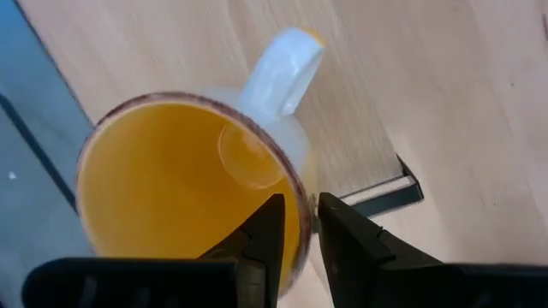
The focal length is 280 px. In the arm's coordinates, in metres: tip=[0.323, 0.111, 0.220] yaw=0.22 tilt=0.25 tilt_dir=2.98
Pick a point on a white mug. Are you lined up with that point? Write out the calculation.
White mug: at (193, 185)
Going straight down, the gripper lands at: (301, 205)
Offset right in the image ≈ -0.065 m
Offset up in the image ≈ -0.007 m, ignoring height (the point only appears above the landing spot because of the viewpoint)
Image right, in the arm's axes = (cos(yaw), sin(yaw)) = (cos(0.22), sin(0.22)) = (0.976, 0.218)
Image up, in the arm's axes = (-sin(yaw), cos(yaw)) = (-0.218, 0.976)
Move = offset right · image right + offset up · image up = -0.065 · (0.976, 0.218) + (-0.007) · (-0.218, 0.976) = (-0.062, -0.021) m
New position = tip + move = (0.323, 0.111) + (-0.062, -0.021) = (0.261, 0.090) m
Distance to move = √((-0.062)² + (-0.021)²) = 0.065 m
Lined up (within 0.02 m)? 0.065 ≥ 0.02, so no
